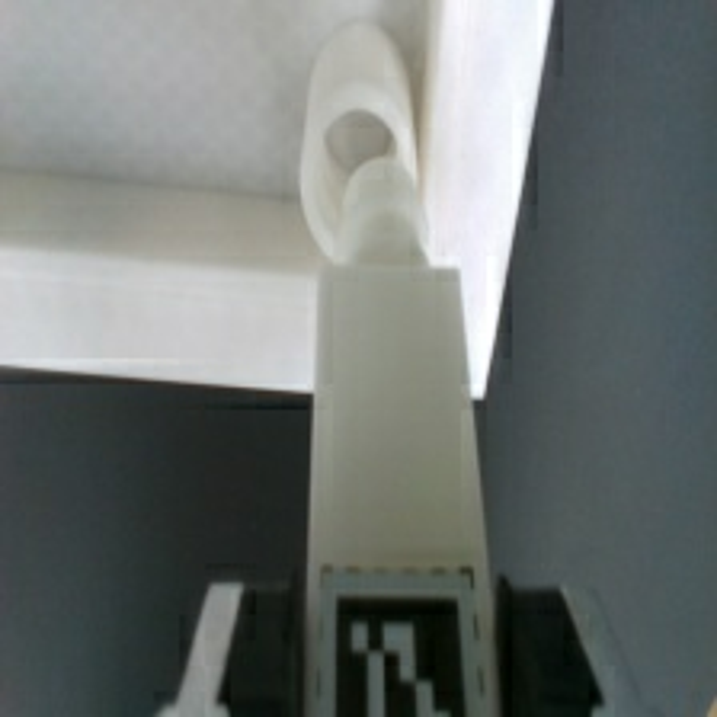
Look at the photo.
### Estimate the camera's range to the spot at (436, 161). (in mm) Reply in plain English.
The z-distance from the camera to the spot at (436, 161) is 142 millimetres.

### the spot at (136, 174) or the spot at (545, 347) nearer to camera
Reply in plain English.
From the camera's viewpoint, the closer of the spot at (136, 174) and the spot at (545, 347) is the spot at (136, 174).

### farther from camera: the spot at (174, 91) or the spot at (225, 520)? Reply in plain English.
As for the spot at (174, 91) and the spot at (225, 520), the farther away is the spot at (225, 520).

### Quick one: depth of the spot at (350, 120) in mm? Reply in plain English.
The spot at (350, 120) appears at a camera distance of 163 millimetres.

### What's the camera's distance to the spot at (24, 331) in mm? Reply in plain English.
Along the camera's viewing axis, the spot at (24, 331) is 163 millimetres out.

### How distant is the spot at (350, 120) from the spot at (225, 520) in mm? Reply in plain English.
The direct distance between the spot at (225, 520) and the spot at (350, 120) works out to 131 millimetres.

